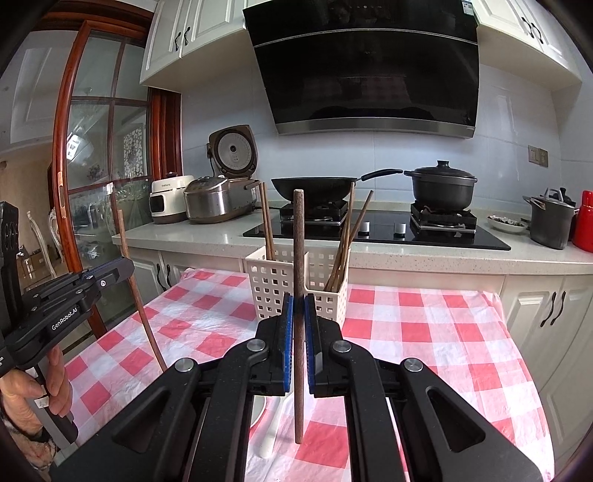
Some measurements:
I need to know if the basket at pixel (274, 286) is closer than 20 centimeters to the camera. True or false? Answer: False.
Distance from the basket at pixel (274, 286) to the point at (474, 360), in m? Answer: ~0.355 meters.
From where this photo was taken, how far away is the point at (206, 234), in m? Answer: ~0.733 meters.
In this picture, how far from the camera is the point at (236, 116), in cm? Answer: ~108.5 centimeters.
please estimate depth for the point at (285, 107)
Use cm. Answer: ~86.1 centimeters.
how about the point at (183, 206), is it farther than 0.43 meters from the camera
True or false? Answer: True.
